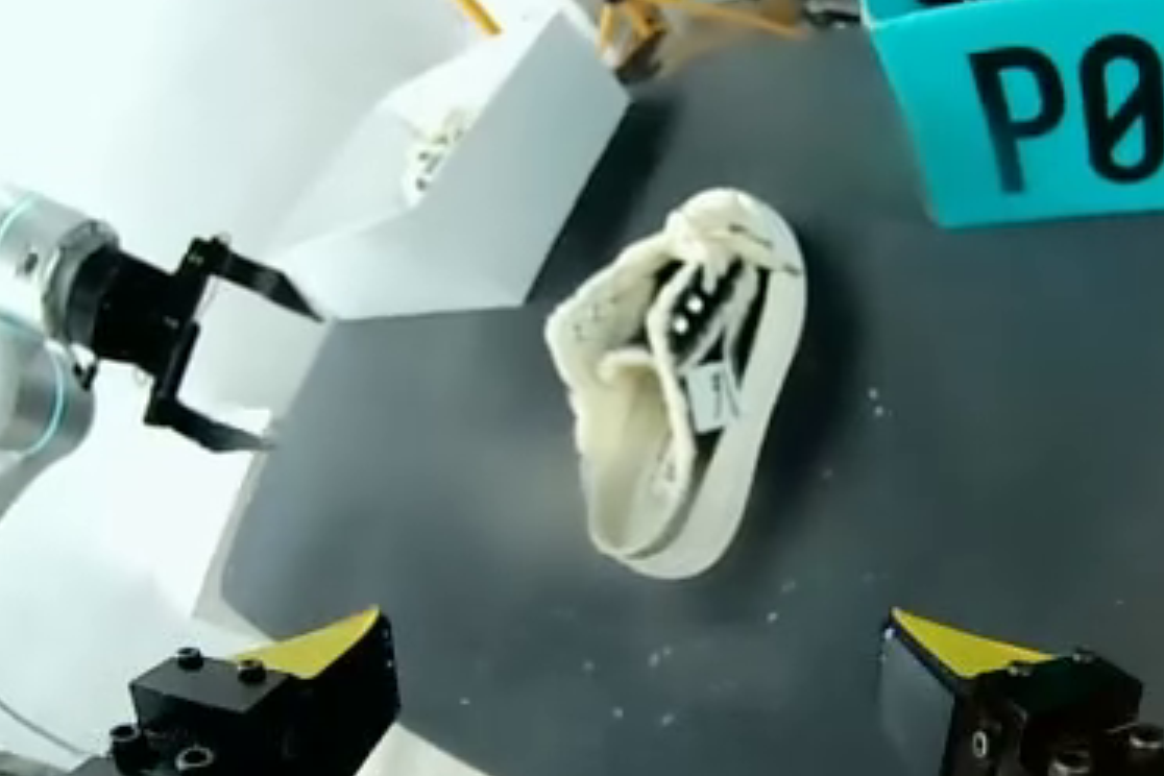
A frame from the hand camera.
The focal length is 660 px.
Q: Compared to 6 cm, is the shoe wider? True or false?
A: true
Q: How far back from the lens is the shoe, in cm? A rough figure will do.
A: The distance between the lens and the shoe is 34 cm.
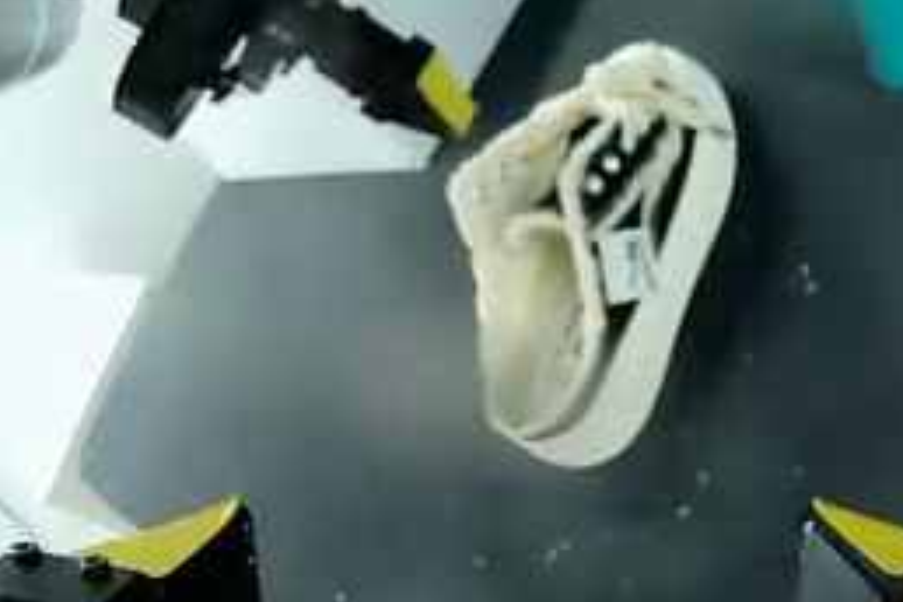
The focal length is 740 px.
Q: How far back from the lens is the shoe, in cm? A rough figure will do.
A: The distance between the lens and the shoe is 35 cm.
